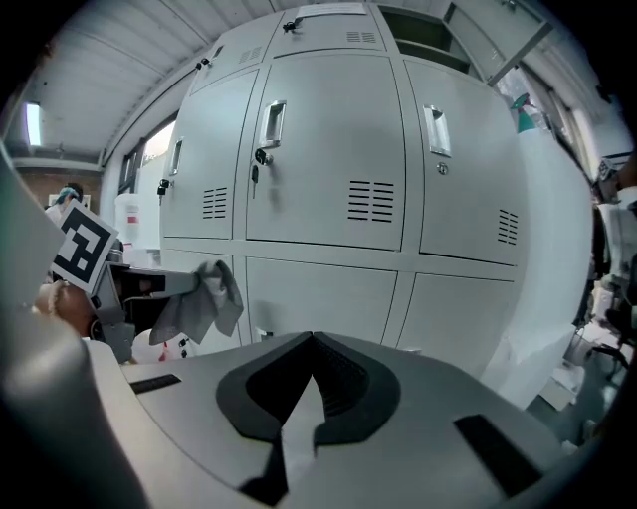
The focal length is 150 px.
Q: Any idea how far the point at (208, 189) is from the point at (227, 190)?
A: 0.6 cm B: 2.5 cm C: 5.4 cm D: 1.2 cm
A: C
Q: please estimate depth for the point at (347, 280)
A: 12.3 cm B: 23.6 cm C: 6.4 cm D: 3.3 cm
A: B
Q: how far apart the point at (258, 293) and the point at (241, 171)
A: 22.9 cm B: 15.3 cm C: 51.8 cm D: 34.5 cm
A: A
Q: What distance separates the point at (208, 189) from the camera?
A: 13.0 cm B: 25.2 cm C: 48.8 cm
A: B
Q: The point at (313, 189) is less than 17 cm from camera, true?
A: No B: Yes
A: A
Q: I'd like the distance from the camera to the point at (241, 171).
A: 23.5 cm B: 39.1 cm
A: A
Q: i need the depth for the point at (234, 187)
A: 14.8 cm B: 24.3 cm
A: B
